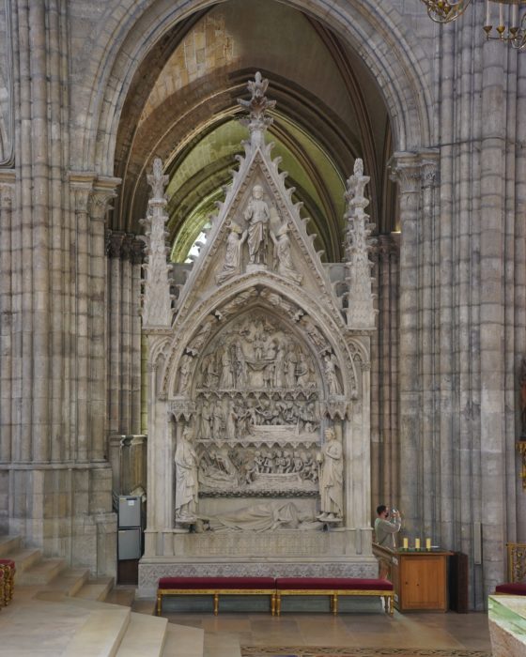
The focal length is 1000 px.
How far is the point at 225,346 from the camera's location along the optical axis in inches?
518

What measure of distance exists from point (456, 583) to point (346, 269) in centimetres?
417

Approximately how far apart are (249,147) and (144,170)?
8171mm

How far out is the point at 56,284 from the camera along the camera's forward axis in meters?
12.8

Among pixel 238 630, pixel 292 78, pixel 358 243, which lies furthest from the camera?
pixel 292 78

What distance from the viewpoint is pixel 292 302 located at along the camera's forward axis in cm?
1284

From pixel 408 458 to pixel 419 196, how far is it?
3.53 meters

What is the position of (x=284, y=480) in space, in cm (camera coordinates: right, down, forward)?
(28, 198, 1303)

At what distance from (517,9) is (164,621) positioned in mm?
8658

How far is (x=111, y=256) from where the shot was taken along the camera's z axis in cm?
2016

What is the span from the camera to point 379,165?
2020 centimetres

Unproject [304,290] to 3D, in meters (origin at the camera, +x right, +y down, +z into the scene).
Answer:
(0.53, -0.49, 12.80)

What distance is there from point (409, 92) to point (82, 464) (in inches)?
259

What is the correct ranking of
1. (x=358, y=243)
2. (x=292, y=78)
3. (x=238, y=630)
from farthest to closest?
(x=292, y=78), (x=358, y=243), (x=238, y=630)

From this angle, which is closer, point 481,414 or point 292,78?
point 481,414

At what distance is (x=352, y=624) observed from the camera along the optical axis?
37.0 feet

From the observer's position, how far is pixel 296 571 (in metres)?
12.5

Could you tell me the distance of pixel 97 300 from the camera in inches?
523

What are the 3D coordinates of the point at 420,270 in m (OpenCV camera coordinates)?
(2.10, -0.77, 13.37)

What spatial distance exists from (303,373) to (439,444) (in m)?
1.99

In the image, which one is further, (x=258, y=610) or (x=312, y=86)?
(x=312, y=86)

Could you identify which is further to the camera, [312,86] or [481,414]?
[312,86]

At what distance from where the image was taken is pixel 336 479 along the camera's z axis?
41.6 feet
